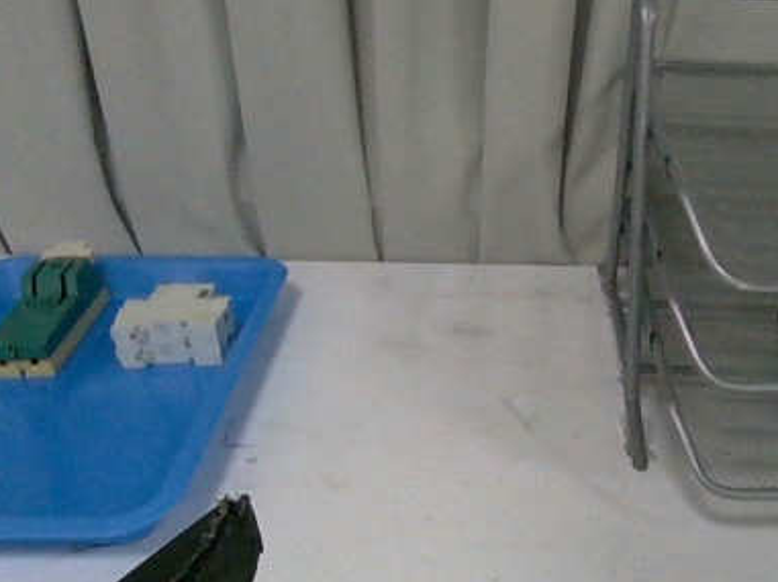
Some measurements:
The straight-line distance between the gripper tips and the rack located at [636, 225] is 42 cm.
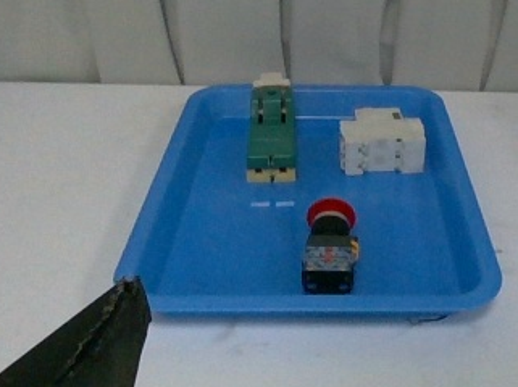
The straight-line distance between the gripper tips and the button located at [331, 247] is 35 cm.
